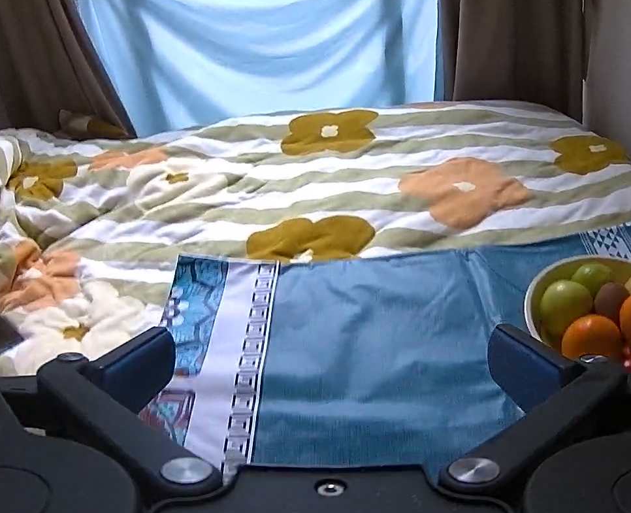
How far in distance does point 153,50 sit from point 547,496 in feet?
6.223

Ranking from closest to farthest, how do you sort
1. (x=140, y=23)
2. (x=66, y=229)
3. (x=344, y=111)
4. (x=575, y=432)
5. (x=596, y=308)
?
(x=575, y=432) → (x=596, y=308) → (x=66, y=229) → (x=344, y=111) → (x=140, y=23)

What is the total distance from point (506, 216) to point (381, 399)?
68.4 centimetres

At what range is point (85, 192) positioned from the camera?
3.963 ft

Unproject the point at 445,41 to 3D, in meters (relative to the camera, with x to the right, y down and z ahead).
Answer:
(0.455, -0.751, 1.553)

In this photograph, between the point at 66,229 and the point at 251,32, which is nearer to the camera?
the point at 66,229

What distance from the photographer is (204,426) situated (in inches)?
16.71

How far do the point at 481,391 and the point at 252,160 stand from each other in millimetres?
1041

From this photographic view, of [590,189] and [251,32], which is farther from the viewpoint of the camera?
[251,32]

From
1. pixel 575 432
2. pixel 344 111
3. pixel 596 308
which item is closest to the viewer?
pixel 575 432

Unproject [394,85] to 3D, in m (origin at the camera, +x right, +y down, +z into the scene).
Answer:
(0.297, -0.646, 1.753)

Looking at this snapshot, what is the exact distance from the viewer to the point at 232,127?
1.457 m

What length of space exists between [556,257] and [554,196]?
1.744 ft

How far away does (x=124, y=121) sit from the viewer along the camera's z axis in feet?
5.785

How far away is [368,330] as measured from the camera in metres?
0.509

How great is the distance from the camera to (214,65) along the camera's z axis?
1689mm

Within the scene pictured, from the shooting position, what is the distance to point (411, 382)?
0.445m

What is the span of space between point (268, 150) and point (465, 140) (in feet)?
1.810

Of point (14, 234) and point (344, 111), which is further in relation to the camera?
point (344, 111)

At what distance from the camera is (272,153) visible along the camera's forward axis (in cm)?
134.8

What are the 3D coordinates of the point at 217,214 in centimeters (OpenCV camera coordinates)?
(-23.0, -9.6, 112.1)

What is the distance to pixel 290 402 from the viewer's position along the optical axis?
0.441 meters

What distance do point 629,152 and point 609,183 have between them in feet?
1.504
